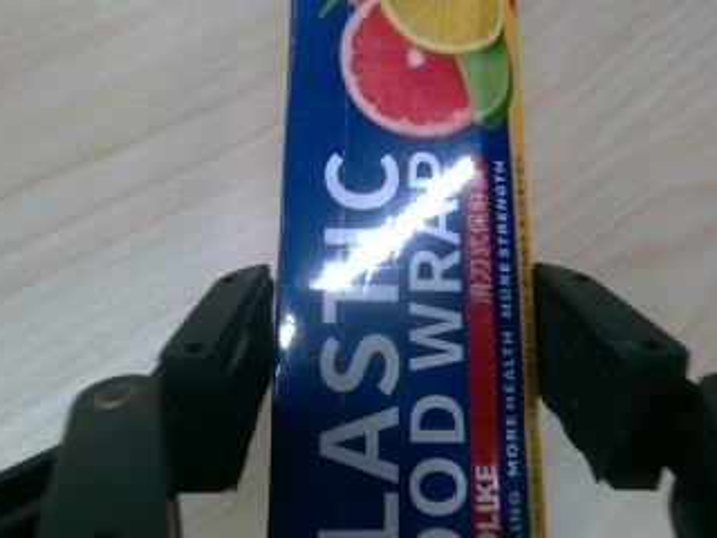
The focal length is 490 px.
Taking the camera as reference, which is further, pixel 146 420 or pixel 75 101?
pixel 75 101

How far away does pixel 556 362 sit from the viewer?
8.3cm

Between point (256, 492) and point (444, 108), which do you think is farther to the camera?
point (256, 492)

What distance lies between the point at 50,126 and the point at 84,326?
58 mm

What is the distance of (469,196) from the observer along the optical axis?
0.08 m

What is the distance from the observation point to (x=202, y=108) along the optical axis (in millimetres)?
145

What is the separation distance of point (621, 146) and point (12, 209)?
0.19 m

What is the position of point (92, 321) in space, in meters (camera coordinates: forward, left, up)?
(0.130, 0.072, -0.014)

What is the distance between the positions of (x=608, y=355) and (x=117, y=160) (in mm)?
133

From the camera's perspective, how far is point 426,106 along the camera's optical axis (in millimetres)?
87

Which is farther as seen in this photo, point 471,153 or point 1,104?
point 1,104

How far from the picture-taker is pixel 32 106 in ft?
0.45

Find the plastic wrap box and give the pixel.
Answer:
(399, 279)

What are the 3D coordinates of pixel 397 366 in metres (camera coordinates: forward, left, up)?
(0.076, -0.006, -0.015)

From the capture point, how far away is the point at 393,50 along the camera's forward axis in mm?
90

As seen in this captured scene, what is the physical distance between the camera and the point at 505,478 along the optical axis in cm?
8.2

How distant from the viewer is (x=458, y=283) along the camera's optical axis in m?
0.08

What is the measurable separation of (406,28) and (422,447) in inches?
2.94
